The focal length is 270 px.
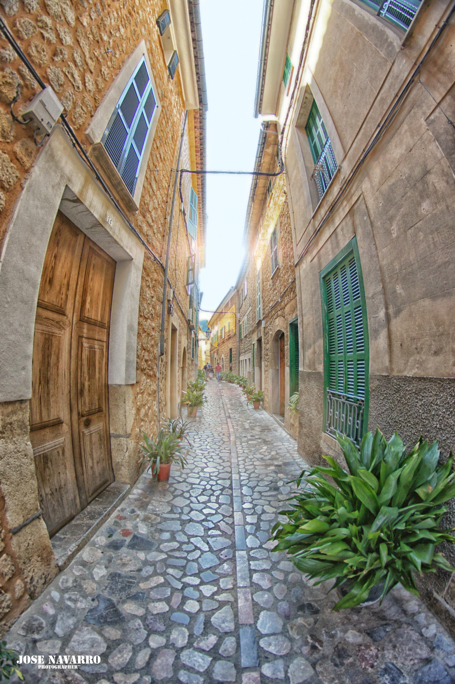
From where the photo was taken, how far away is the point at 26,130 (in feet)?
5.80

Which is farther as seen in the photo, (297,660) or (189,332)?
(189,332)

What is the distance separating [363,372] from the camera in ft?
10.6

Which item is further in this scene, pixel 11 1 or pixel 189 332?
pixel 189 332

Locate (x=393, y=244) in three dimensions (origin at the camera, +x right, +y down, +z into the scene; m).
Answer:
(1.54, -0.91, 2.53)

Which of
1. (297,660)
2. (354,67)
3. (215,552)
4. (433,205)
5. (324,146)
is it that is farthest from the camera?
(324,146)

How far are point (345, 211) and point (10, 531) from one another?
4341 millimetres

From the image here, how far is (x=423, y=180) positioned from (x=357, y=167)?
115 cm

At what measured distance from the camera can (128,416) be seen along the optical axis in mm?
3441

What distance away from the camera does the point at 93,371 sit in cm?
310

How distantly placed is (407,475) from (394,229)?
6.83ft

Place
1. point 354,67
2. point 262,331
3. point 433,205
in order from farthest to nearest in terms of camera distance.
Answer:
point 262,331, point 354,67, point 433,205

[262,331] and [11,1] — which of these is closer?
[11,1]

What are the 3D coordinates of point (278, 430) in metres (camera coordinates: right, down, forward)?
(1.25, 2.16, 6.68)

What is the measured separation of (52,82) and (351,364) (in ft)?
13.0

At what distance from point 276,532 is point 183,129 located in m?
7.91

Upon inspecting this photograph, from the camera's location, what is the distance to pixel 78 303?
2848mm

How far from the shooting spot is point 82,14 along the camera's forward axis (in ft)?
7.70

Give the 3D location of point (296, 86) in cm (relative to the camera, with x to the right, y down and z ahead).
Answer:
(130, -479, 512)

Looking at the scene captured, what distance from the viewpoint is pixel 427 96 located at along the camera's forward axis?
210 cm

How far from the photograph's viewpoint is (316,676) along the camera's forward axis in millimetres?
1451

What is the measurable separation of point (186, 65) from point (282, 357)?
742 cm

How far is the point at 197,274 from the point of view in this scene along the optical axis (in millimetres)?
14414
